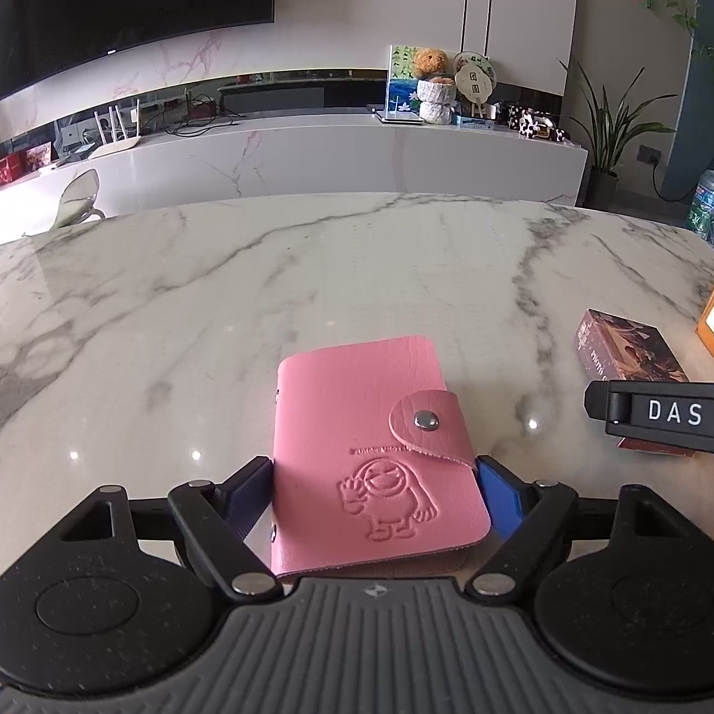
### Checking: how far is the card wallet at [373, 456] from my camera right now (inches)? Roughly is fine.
5 in.

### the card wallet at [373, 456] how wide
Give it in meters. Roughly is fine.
Around 0.07 m across.

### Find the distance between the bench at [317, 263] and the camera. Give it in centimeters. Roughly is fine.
28 cm, roughly.

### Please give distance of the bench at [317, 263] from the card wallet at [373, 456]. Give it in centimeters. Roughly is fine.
roughly 19 cm

